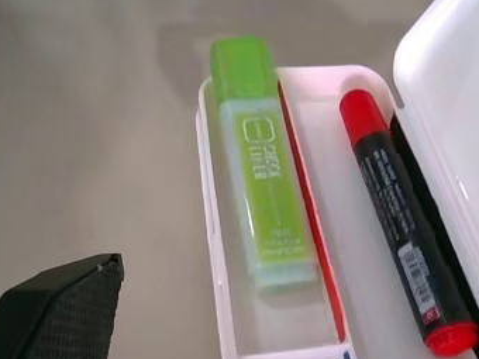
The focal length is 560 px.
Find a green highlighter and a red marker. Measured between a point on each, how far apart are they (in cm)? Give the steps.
Green highlighter: pixel (279, 248), depth ≈ 19.6 cm
Red marker: pixel (448, 330), depth ≈ 18.1 cm
Gap in the image plane ≈ 6.1 cm
Depth gap = 19.6 - 18.1 = 1.5 cm
Total distance = √(gap in the image plane² + depth gap²) = √(6.1² + 1.5²) = 6.3 cm
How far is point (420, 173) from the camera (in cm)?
21.9
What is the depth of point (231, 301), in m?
0.199
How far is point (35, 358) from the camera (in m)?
0.068
